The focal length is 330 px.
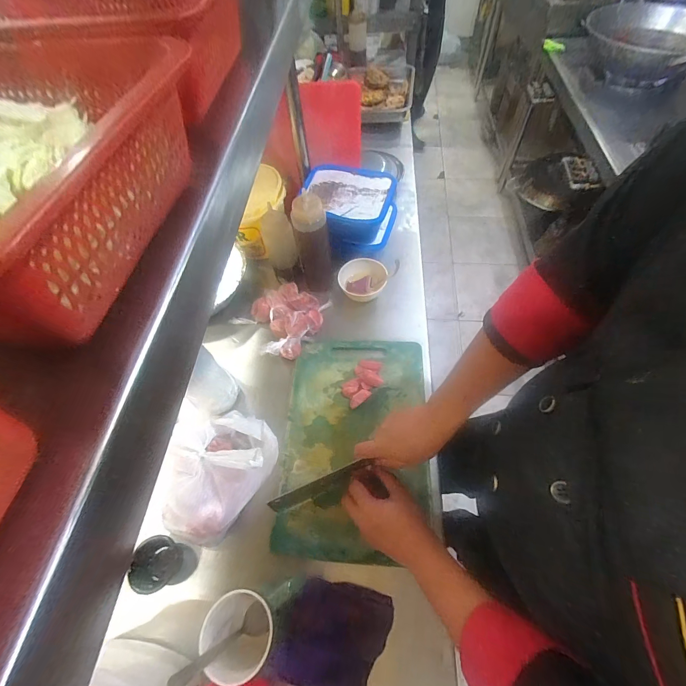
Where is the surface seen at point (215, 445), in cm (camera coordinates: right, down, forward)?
(-22.1, 17.9, 56.9)

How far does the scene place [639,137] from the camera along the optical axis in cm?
108.9

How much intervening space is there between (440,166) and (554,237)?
4.673 ft

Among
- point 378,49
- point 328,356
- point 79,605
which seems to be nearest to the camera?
point 79,605

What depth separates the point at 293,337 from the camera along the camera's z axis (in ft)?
2.206

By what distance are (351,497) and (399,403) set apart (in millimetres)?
207

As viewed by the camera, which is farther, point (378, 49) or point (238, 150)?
point (378, 49)

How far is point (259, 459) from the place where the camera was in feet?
1.579

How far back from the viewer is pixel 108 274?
6.95 inches

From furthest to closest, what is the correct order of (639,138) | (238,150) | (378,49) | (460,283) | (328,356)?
(460,283), (378,49), (639,138), (328,356), (238,150)

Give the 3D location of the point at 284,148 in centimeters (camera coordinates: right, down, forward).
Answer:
(-13.9, -46.1, 77.6)

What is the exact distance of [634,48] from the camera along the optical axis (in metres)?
1.116

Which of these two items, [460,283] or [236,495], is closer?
[236,495]

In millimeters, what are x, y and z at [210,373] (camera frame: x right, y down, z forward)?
(-226, 51, 558)

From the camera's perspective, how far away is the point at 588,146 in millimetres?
1802

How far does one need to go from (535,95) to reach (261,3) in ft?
4.701

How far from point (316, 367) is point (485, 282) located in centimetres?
145.1

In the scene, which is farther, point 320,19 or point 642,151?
point 320,19

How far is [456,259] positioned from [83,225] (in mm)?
1941

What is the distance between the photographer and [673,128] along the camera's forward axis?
1.069 m

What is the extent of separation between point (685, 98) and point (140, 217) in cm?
167.7

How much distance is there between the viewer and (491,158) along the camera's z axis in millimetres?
2335

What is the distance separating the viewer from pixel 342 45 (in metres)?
1.435
